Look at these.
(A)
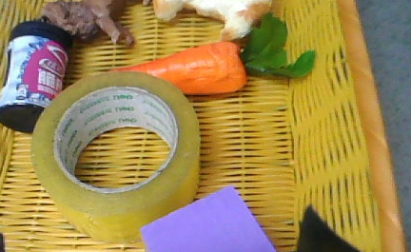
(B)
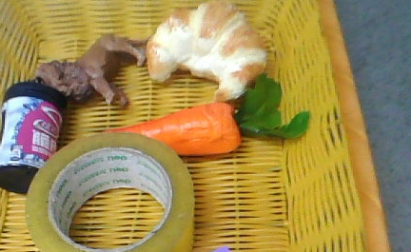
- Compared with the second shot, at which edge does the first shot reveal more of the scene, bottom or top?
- bottom
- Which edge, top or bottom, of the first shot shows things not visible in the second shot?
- bottom
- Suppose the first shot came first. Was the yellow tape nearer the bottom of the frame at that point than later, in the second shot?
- no
